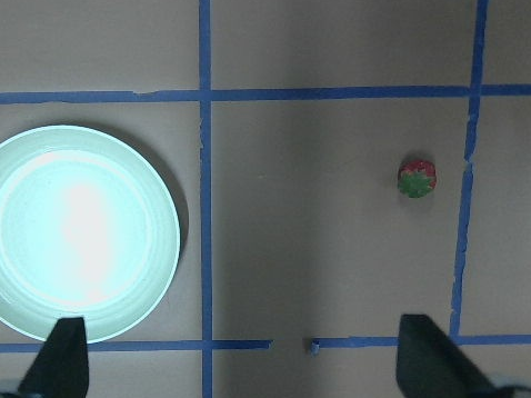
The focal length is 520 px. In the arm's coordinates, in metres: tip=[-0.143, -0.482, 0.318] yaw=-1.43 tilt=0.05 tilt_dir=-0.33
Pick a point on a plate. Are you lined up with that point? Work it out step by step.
Plate: at (68, 220)
Where the gripper would land: (217, 190)
Error right in the picture ~ -0.136 m
Error up in the picture ~ -0.024 m
Picture right, in the arm's axes = (cos(yaw), sin(yaw)) = (cos(-1.43), sin(-1.43)) = (0.140, -0.990)
Picture up, in the arm's axes = (-sin(yaw), cos(yaw)) = (0.990, 0.140)
Move = error right * picture right + error up * picture up = -0.136 * (0.140, -0.990) + (-0.024) * (0.990, 0.140) = (-0.043, 0.131) m
Goal = tip + move = (-0.143, -0.482) + (-0.043, 0.131) = (-0.186, -0.351) m
Length of the move = sqrt((-0.043)**2 + 0.131**2) = 0.138 m
Lined up (within 0.02 m)? 0.138 >= 0.02, so no
